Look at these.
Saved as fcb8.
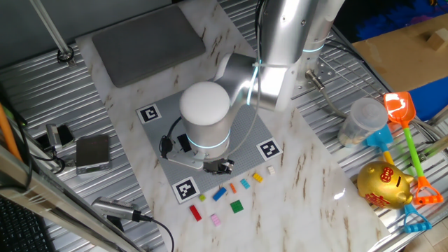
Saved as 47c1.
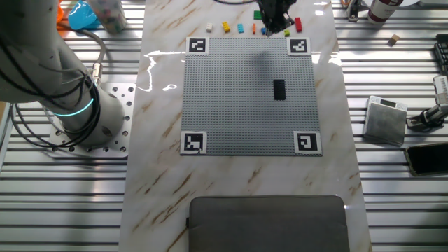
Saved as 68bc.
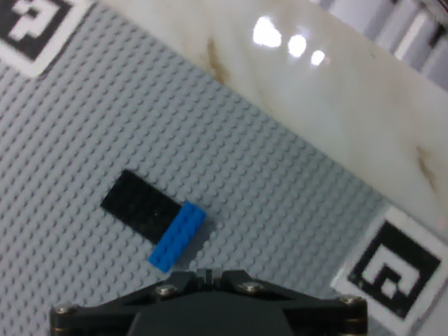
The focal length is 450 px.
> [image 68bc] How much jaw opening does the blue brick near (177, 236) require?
Roughly 1.7 cm.
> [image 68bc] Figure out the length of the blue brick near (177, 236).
Roughly 4.9 cm.
